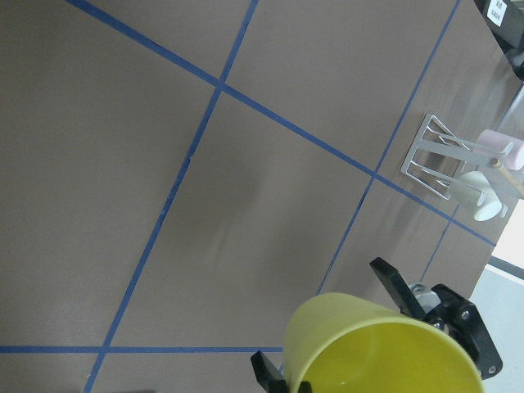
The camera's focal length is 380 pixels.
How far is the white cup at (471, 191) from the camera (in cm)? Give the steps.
Real span ≈ 10.3 cm
Edge pixels: (461, 175), (488, 219)
Span in pixels = √((488 - 461)² + (219 - 175)²) = 52 px
Depth = focal length · real span / span in pixels = 380 · 10.3 / 52 = 75.3 cm
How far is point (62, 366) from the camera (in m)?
0.497
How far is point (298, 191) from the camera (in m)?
0.647
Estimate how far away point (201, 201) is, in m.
0.540
